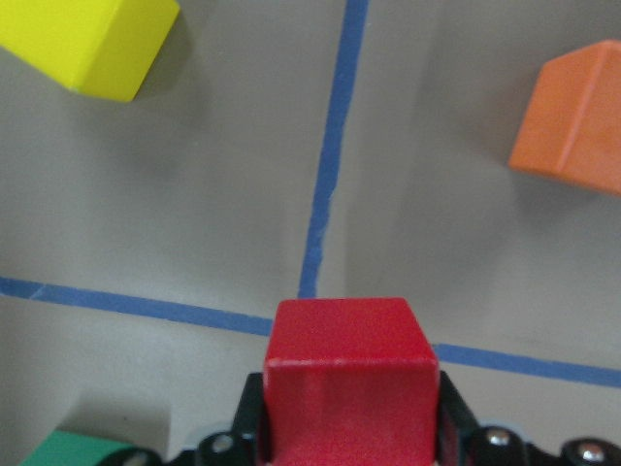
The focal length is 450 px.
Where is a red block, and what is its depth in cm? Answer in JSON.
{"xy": [352, 378], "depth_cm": 12.8}
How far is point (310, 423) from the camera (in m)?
0.131
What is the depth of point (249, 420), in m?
0.123
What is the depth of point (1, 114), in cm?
21.6
